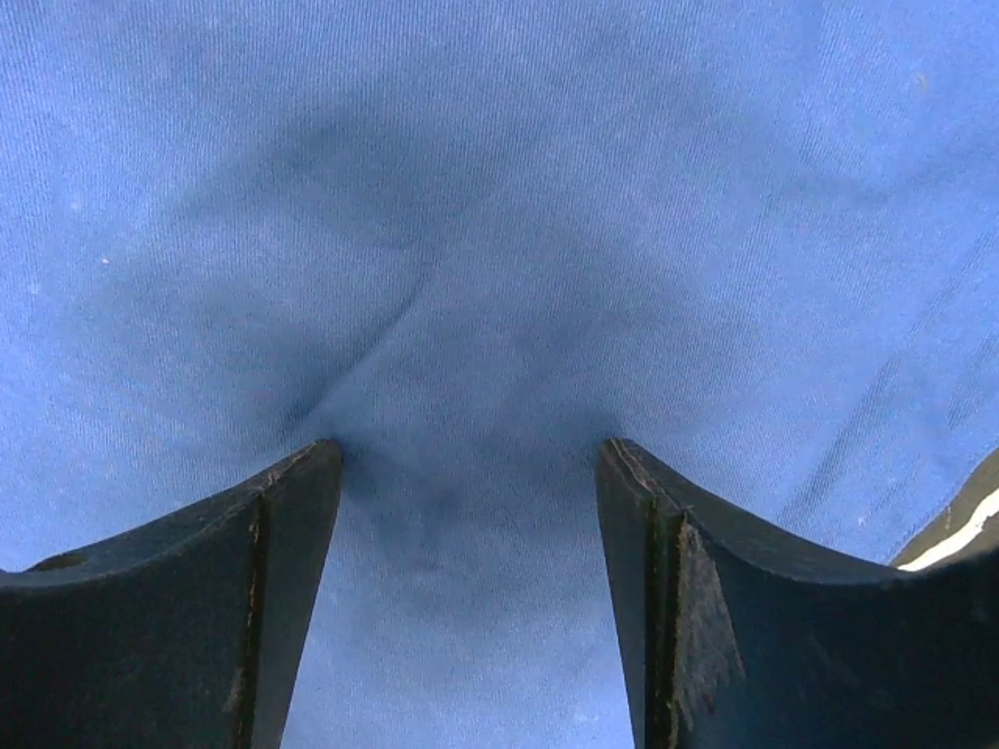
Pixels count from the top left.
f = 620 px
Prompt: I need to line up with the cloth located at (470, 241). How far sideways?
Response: Right 0.002 m.

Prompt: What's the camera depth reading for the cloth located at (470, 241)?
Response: 0.129 m.

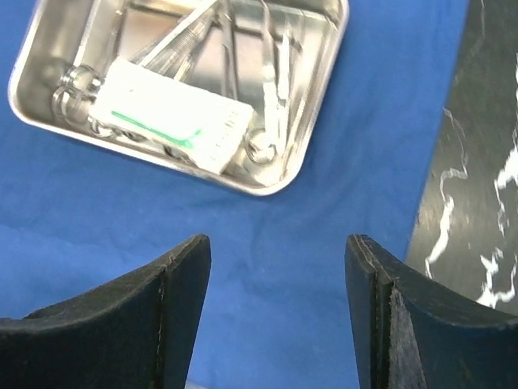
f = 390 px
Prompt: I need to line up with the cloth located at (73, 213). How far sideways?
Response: Left 0.178 m.

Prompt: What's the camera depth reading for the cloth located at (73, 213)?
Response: 0.328 m.

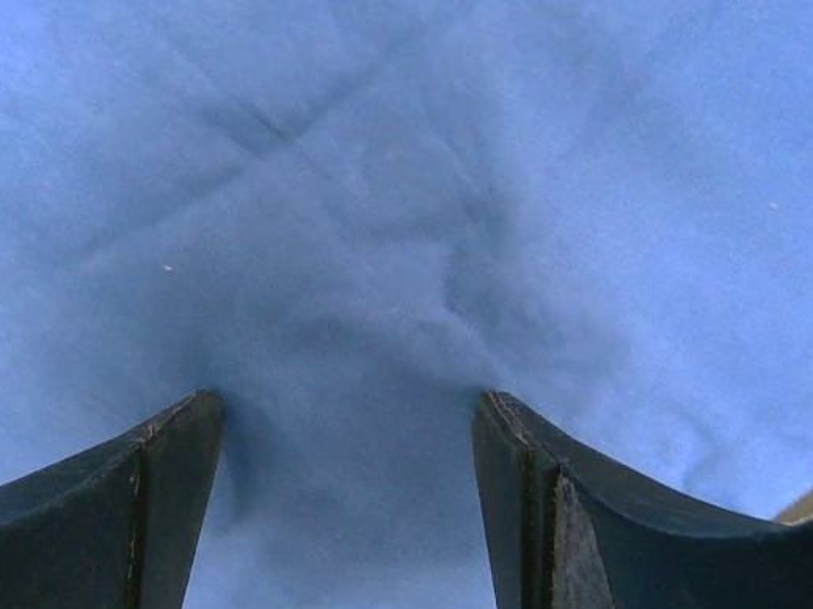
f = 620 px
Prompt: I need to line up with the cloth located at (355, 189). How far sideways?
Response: Right 0.004 m.

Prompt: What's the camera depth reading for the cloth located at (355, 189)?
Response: 0.126 m.

